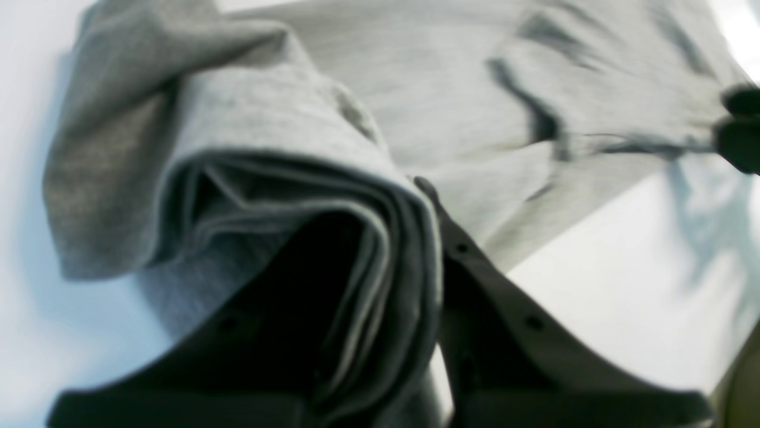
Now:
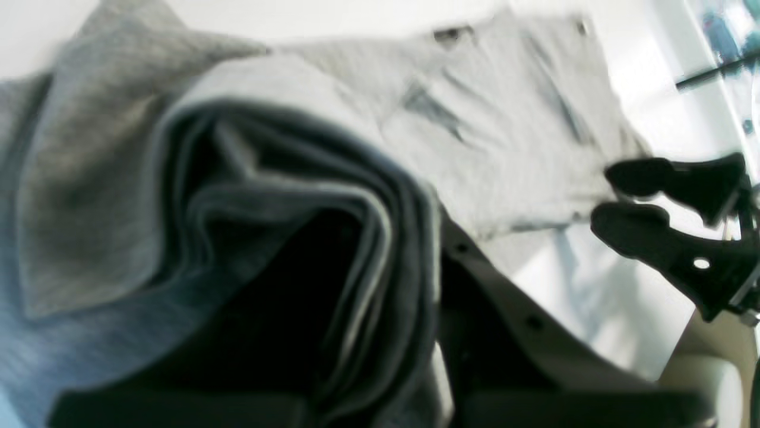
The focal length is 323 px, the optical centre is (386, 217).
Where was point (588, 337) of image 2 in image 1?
[698, 268]
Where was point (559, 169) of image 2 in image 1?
[675, 96]
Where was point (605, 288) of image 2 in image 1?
[721, 219]
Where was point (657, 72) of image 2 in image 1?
out of view
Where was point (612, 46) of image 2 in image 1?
out of view
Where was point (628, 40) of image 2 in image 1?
out of view
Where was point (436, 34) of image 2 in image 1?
out of view
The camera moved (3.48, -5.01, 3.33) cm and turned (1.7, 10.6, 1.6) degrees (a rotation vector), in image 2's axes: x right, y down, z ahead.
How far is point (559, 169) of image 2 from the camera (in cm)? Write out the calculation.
Same point in image 1: (675, 96)
Lens distortion: small
With the camera's turn undone = (675, 96) rotated by (-1.7, -10.6, -1.6) degrees = (577, 115)
Parallax in y = 115 - 169 = -54 px
Pixels from centre = 115 - 217 = -102 px
Depth = (focal length * move down - pixels from centre * move ahead) / parallax = (323 * (-5.01) - (-102) * 3.33) / (-54) = (-1618.23 - (-339.66)) / (-54) = -1278.57 / (-54) = 23.7 cm
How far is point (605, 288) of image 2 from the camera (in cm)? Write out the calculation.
Same point in image 1: (721, 219)
Lens distortion: small
With the camera's turn undone = (721, 219) rotated by (-1.7, -10.6, -1.6) degrees = (616, 220)
Parallax in y = 220 - 288 = -68 px
Pixels from centre = 220 - 217 = 3 px
Depth = (focal length * move down - pixels from centre * move ahead) / parallax = (323 * (-5.01) - 3 * 3.33) / (-68) = (-1618.23 - 9.99) / (-68) = -1628.22 / (-68) = 23.9 cm
